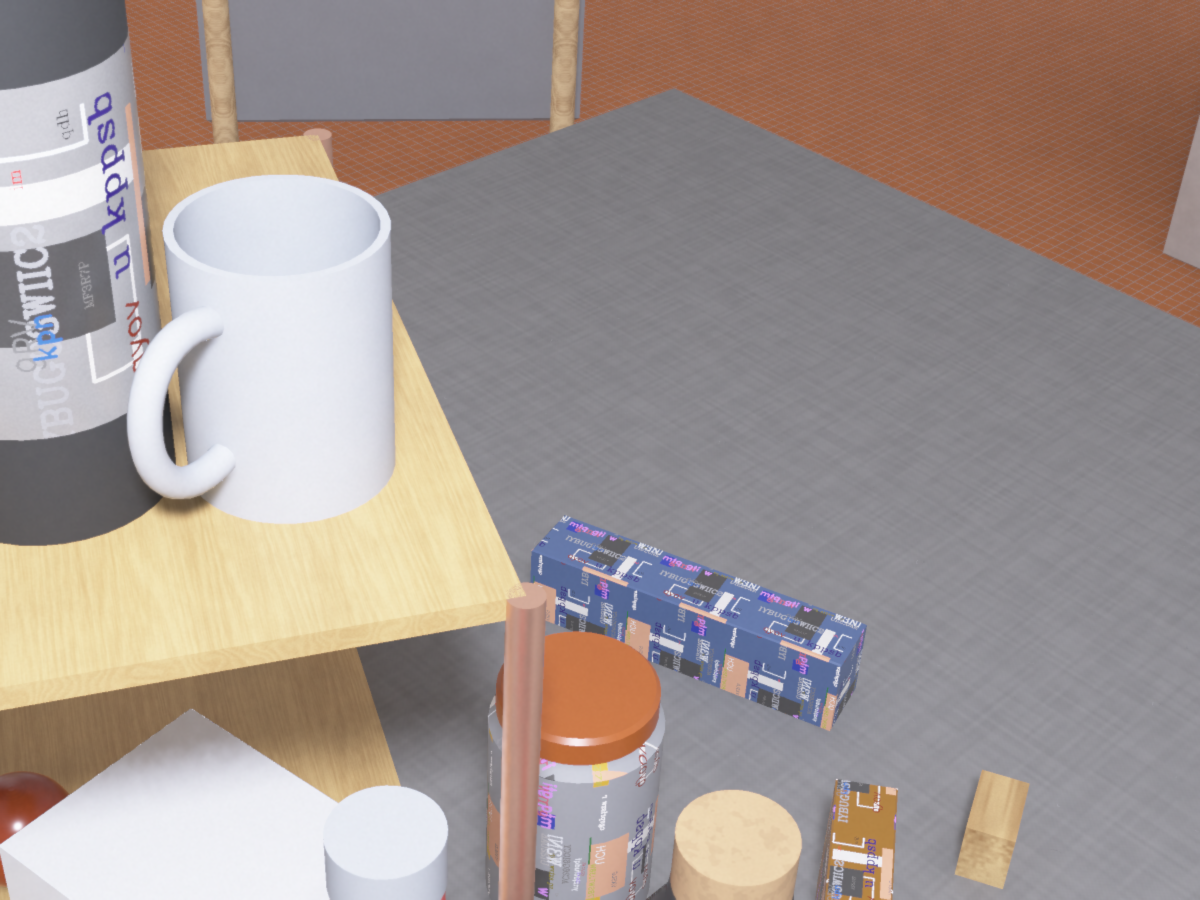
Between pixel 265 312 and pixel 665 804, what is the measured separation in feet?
1.356

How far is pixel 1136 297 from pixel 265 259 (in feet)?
8.901

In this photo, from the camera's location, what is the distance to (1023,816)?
2.774 feet

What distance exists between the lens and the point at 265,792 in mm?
743

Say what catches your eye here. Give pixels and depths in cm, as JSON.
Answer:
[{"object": "jar", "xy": [588, 771], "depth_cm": 70.7}, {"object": "box", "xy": [700, 621], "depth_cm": 89.0}]

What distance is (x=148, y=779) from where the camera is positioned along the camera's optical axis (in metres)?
0.746

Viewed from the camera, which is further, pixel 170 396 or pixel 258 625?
pixel 170 396

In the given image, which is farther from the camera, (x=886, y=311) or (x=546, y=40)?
(x=546, y=40)

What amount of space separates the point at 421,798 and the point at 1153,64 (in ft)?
12.668

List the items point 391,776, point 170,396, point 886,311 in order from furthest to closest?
point 886,311 > point 391,776 > point 170,396

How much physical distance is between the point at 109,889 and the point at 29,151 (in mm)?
346

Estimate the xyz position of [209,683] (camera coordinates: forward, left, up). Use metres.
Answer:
(0.880, 0.197, -0.118)

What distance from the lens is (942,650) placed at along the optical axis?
94.2 cm

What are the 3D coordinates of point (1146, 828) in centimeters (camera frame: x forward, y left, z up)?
(84.3, -26.4, -18.3)

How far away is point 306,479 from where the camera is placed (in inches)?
21.48

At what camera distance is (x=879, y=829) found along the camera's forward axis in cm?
74.0

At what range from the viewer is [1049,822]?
2.766ft

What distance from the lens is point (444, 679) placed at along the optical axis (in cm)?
90.4
